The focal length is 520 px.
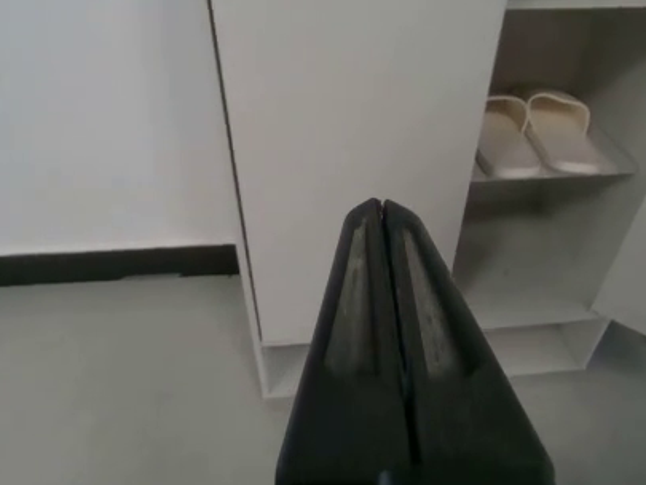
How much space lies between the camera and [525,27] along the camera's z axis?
67.9cm

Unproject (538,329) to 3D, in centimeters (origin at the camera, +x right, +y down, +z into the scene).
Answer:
(33.5, 13.5, 79.2)

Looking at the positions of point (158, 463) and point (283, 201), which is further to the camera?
point (158, 463)

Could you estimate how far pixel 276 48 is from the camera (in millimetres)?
420

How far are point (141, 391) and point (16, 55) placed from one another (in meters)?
0.482

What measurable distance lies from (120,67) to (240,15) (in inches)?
13.66

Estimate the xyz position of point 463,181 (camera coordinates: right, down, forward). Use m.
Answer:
(0.141, -0.061, 0.513)

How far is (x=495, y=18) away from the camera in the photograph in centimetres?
41.1

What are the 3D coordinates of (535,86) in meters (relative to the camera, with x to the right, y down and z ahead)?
(0.295, -0.215, 0.705)

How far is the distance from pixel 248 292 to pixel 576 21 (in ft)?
1.797

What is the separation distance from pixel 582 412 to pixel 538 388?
6.6 cm

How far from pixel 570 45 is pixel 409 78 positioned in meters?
0.378

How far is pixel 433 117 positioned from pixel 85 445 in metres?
0.619

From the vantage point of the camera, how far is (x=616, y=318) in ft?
2.159

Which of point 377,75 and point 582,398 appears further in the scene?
point 582,398

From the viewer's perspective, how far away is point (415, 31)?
16.39 inches

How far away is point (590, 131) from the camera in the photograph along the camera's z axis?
63.8 cm

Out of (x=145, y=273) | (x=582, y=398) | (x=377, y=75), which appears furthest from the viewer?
(x=145, y=273)

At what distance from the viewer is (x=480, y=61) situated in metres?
0.434

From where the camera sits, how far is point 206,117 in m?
0.730

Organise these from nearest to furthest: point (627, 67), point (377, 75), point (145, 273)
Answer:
point (377, 75) → point (627, 67) → point (145, 273)

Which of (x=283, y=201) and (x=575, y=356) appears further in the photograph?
(x=575, y=356)

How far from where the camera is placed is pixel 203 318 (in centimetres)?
85.9
